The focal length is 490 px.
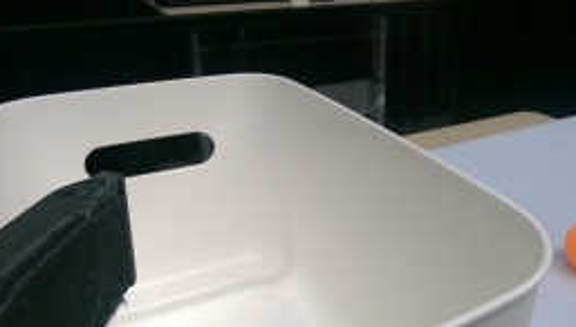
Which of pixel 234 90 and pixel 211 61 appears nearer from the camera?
pixel 234 90

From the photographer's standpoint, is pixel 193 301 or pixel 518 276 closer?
pixel 518 276

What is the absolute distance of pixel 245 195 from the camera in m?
0.362

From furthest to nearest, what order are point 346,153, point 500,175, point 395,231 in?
point 500,175 → point 346,153 → point 395,231

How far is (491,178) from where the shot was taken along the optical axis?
0.525 m

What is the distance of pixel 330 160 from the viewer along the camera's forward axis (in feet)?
0.924

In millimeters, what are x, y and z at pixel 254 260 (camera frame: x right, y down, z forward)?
(-25, 74, 374)

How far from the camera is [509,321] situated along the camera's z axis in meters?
0.118

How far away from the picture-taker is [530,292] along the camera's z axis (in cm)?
11.9

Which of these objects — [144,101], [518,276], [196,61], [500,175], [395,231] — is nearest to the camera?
[518,276]

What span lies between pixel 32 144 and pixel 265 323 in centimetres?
18.3

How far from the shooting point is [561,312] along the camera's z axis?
0.327 metres

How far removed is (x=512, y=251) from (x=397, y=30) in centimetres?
230.3

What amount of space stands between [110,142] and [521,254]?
259 millimetres

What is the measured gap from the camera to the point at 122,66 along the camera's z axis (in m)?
1.597

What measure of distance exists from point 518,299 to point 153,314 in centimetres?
27.4

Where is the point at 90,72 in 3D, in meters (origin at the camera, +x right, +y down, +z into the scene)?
(-0.615, -0.285, 1.569)

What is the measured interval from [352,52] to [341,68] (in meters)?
0.086

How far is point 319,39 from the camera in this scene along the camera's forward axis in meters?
2.043

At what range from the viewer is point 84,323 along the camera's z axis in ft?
0.248

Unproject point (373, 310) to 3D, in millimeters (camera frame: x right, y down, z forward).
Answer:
(47, 80, 263)

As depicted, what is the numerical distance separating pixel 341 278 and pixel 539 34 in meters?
1.228

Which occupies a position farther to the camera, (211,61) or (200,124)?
(211,61)
